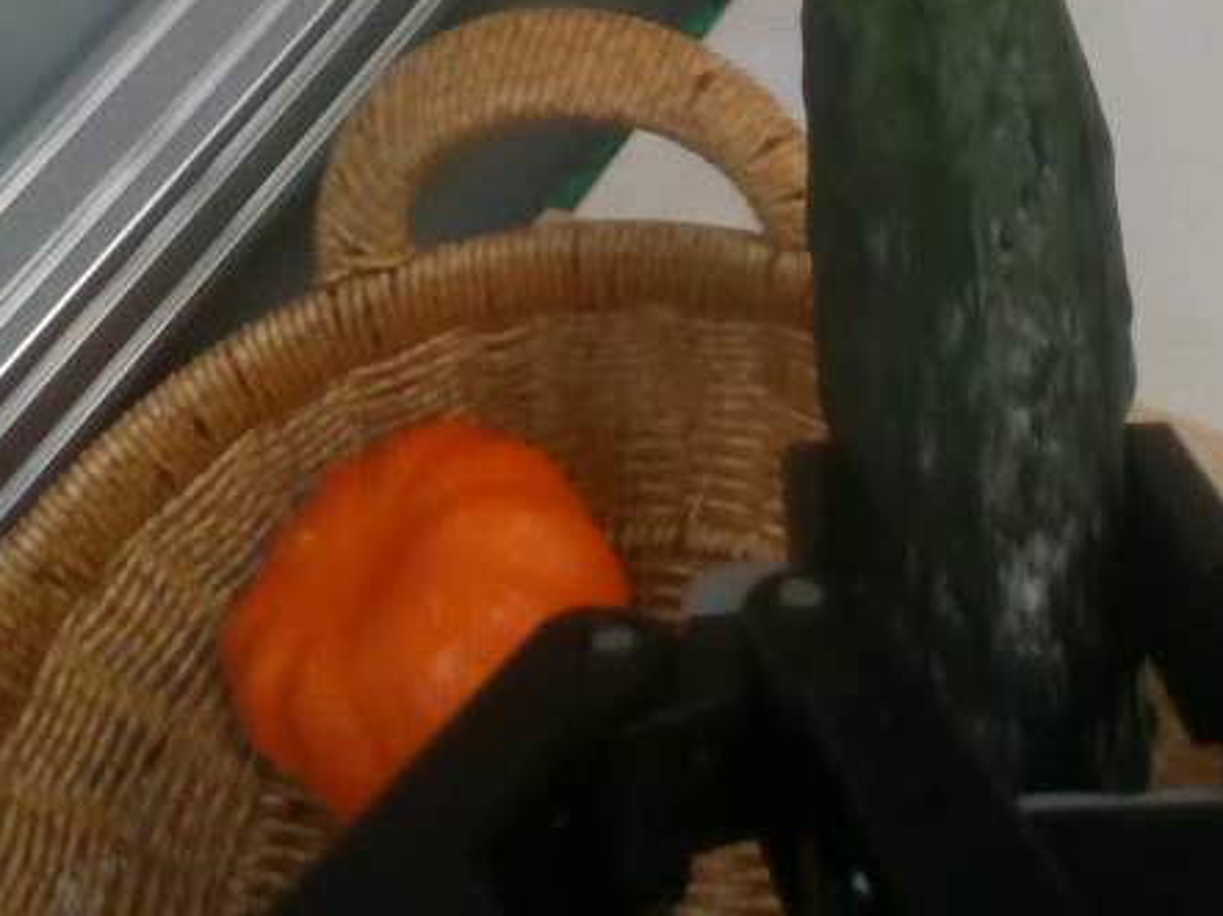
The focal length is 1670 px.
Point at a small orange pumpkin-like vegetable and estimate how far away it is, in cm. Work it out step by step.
Pixel: (421, 599)
Opposite edges: (237, 723), (564, 472)
Apparent size = sqrt((564 - 237)**2 + (723 - 472)**2) = 412 px
Physical size ~ 8.0 cm
Depth = focal length * physical size / apparent size = 1670 * 8.0 / 412 = 32.4 cm
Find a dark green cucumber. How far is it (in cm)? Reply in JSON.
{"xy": [975, 308], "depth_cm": 16.2}
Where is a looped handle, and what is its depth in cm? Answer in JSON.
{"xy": [549, 114], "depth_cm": 33.6}
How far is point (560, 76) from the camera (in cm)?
33.6
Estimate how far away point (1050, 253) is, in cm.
16.4
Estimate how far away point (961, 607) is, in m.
0.16
